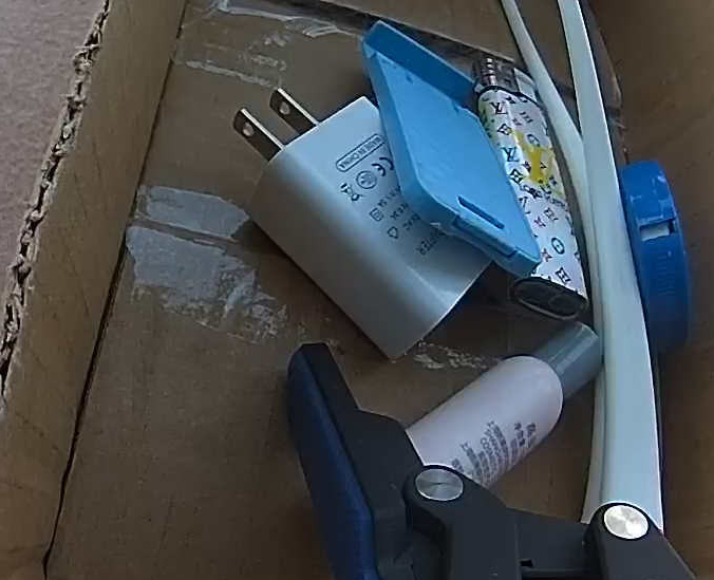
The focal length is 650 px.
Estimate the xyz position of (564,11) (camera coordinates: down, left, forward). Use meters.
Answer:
(-0.070, -0.060, 0.159)

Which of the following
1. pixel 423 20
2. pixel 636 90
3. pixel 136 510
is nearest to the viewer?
pixel 136 510

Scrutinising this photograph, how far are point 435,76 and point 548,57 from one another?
0.211 ft

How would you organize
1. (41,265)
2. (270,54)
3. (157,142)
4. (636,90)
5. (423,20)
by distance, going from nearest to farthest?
(41,265)
(157,142)
(270,54)
(423,20)
(636,90)

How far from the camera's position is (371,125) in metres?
0.140

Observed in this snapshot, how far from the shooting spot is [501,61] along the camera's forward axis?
192mm

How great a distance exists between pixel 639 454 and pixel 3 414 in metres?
0.130

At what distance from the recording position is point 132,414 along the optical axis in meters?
0.119

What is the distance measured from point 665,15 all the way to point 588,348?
0.436 feet

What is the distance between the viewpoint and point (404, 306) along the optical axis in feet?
0.417

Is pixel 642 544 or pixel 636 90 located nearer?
pixel 642 544

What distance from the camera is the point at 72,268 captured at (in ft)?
0.293

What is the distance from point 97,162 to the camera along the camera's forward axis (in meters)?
0.093

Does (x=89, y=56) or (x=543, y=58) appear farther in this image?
(x=543, y=58)

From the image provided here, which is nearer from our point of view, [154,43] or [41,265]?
[41,265]

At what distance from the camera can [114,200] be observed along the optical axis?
11.3 centimetres

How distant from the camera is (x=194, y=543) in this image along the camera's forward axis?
0.116 m

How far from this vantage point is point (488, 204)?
0.132 m

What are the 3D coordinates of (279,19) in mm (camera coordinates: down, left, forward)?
(-76, 20, 174)

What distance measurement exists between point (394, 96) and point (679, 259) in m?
0.080

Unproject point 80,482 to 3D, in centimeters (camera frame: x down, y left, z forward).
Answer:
(3.7, 4.9, 11.1)

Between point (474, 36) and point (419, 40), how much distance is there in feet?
0.072

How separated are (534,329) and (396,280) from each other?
0.050 meters
